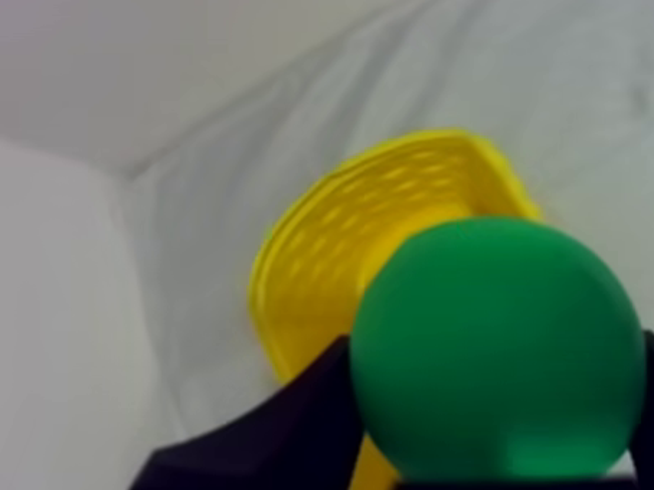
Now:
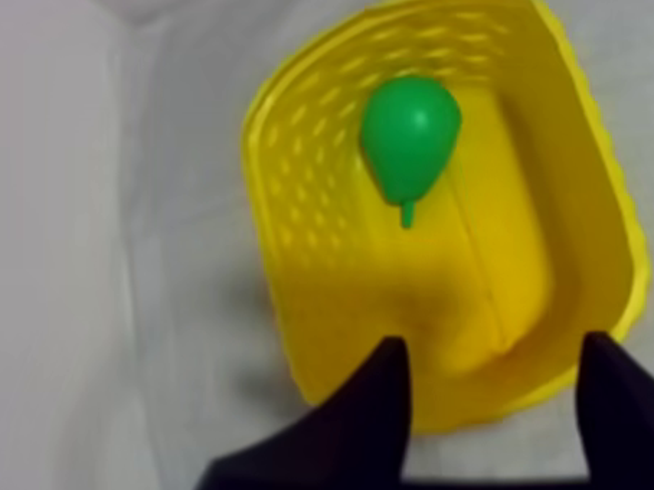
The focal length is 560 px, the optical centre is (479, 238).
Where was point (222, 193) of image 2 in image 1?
[245, 331]
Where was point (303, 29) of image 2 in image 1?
[283, 166]
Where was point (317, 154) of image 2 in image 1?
[321, 291]
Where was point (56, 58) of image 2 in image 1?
[66, 231]
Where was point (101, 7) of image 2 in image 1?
[95, 169]
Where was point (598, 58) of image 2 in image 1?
[557, 149]
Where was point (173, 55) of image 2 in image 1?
[172, 204]
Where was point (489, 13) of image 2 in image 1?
[439, 151]
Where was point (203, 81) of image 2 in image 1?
[205, 227]
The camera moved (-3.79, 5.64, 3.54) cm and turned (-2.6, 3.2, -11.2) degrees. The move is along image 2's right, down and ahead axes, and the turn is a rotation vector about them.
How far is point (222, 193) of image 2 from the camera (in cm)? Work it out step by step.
Same point in image 1: (245, 331)
Lens distortion: too large to triangulate
Depth by eye ≈ 43.4 cm
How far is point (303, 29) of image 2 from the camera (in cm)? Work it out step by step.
Same point in image 1: (283, 166)
Lens distortion: too large to triangulate
Depth by eye ≈ 44.5 cm
